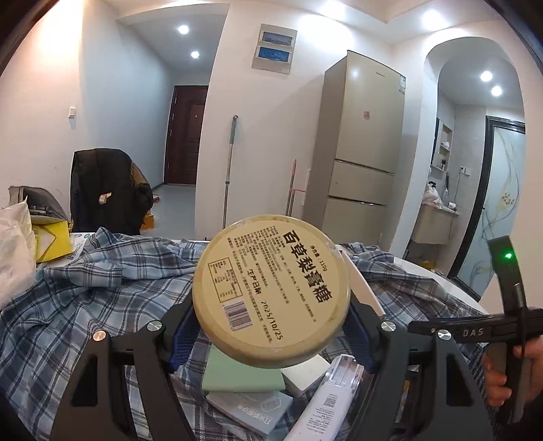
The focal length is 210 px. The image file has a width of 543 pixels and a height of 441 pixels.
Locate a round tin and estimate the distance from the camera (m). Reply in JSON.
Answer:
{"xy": [271, 292], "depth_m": 0.078}

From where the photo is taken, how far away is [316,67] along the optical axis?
4.555 feet

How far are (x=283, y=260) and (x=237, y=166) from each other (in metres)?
1.67

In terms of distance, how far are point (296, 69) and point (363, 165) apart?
1021mm

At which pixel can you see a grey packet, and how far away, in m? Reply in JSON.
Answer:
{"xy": [251, 407], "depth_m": 0.131}

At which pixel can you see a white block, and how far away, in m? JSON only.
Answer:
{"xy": [305, 371], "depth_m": 0.175}

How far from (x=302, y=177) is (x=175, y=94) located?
3.66m

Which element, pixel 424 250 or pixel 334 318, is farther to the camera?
pixel 424 250

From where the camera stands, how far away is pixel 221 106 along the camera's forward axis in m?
1.45

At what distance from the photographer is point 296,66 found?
137.1cm

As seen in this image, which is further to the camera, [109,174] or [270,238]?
[109,174]

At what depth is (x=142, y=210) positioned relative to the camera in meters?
1.26

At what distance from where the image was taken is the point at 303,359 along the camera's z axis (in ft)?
0.22

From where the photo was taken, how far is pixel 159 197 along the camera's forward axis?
3144 millimetres

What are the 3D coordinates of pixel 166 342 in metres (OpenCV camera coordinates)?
(-0.040, 0.043, 0.063)

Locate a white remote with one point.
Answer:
(326, 407)

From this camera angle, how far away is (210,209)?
5.738ft

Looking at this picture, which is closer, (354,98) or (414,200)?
(354,98)

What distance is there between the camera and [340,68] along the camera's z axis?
3.625 feet

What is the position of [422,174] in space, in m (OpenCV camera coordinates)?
(1.334, -0.481, 1.438)

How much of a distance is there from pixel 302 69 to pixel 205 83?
118.58 inches
